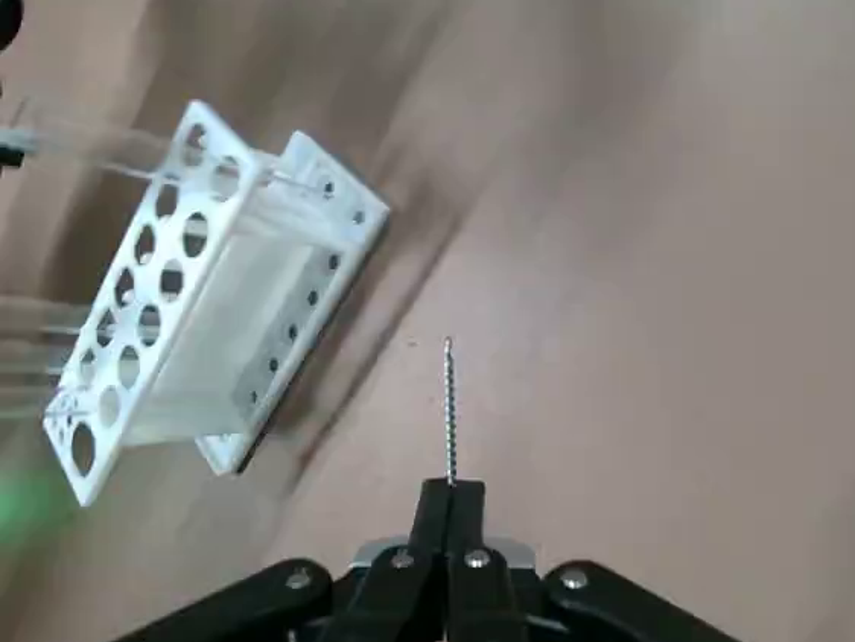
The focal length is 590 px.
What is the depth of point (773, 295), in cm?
23.9
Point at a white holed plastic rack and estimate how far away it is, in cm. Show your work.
Position in the image: (241, 253)
Edge pixels: (82, 504), (305, 135)
Size in pixels = sqrt((305 - 82)^2 + (504 - 135)^2) = 431 px
Physical size: about 25.1 cm
Distance from the camera = focal length * physical size / size in pixels = 590 * 25.1 / 431 = 34.4 cm
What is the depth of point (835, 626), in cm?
22.1
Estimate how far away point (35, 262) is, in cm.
58.0
